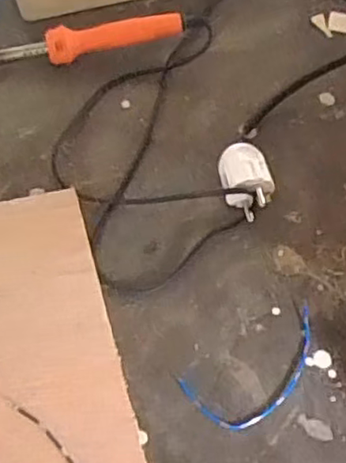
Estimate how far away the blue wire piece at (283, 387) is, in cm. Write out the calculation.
Endpoints: (181, 390), (309, 317)
True size: about 9.9 cm
Apparent size = sqrt((309 - 181)^2 + (390 - 317)^2) = 147 px
Focal length: about 620 px
Distance from the camera = focal length * true size / apparent size = 620 * 9.9 / 147 = 41.8 cm
